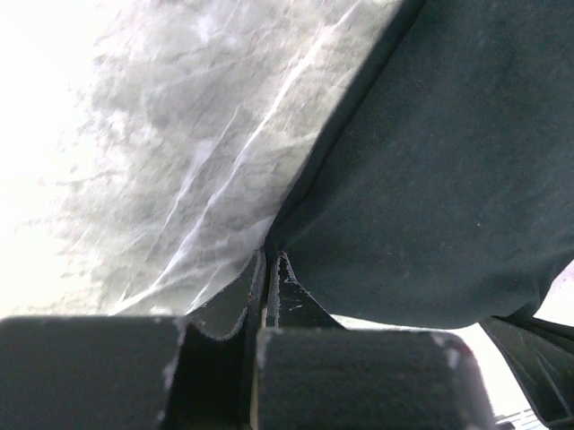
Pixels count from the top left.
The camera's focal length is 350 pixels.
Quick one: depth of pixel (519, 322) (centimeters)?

25.4

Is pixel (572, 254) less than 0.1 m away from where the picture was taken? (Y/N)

N

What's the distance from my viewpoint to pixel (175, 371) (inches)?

1.4

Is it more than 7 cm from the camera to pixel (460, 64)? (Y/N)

Y

